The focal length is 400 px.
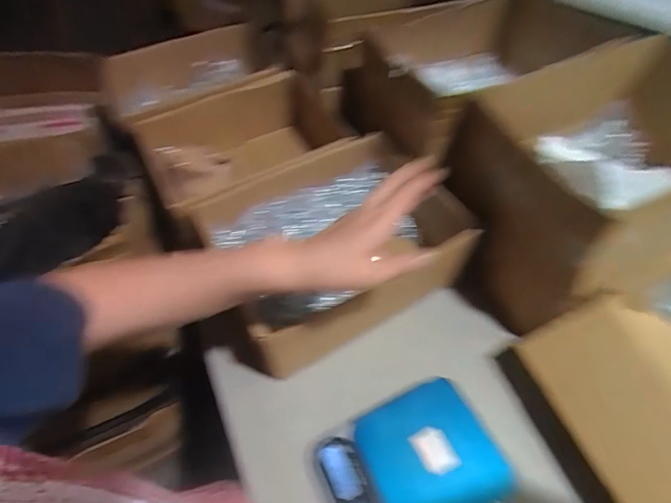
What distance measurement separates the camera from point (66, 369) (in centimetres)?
31.8

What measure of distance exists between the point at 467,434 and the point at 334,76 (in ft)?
1.958

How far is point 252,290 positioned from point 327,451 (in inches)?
9.34

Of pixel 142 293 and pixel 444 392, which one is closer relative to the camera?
pixel 142 293

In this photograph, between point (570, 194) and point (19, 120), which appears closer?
point (570, 194)

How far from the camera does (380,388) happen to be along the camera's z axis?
1.707 ft

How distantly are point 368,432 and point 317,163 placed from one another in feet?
1.247

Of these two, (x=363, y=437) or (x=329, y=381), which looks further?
(x=329, y=381)

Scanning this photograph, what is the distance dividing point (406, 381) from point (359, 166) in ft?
1.079

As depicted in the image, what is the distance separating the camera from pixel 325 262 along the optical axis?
1.120 feet

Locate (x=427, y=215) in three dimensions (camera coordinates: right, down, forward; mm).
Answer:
(133, -52, 582)

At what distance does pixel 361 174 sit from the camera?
2.110ft

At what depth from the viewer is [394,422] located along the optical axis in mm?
467

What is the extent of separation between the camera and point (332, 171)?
63.0 cm

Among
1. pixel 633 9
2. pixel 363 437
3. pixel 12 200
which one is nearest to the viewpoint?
pixel 363 437

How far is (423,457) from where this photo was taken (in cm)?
44.4

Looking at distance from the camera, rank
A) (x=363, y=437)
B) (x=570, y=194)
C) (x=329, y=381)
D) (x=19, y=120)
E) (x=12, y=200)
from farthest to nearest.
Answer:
(x=19, y=120) → (x=12, y=200) → (x=329, y=381) → (x=363, y=437) → (x=570, y=194)

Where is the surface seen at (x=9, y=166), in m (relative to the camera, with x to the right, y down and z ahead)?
(-0.729, -0.190, 0.883)

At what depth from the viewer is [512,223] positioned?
1.709 ft

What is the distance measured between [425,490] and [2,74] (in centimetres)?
126.0

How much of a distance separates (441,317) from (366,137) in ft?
0.960

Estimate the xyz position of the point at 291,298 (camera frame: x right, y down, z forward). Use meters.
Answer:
(-0.058, 0.062, 0.526)

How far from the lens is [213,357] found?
550mm
